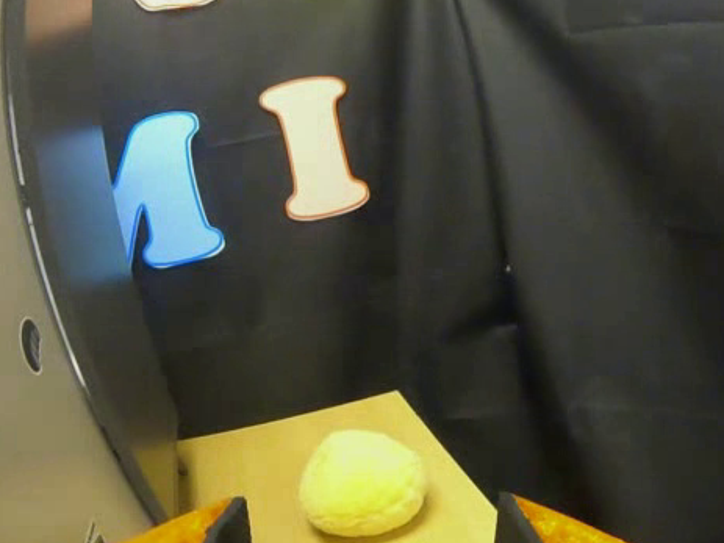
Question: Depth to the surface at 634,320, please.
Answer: Looks like 0.703 metres.

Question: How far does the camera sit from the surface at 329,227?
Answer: Its depth is about 0.942 metres.

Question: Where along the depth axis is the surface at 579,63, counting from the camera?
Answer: Roughly 0.703 metres.

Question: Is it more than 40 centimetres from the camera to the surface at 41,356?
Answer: no

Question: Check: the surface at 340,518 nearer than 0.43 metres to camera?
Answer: no

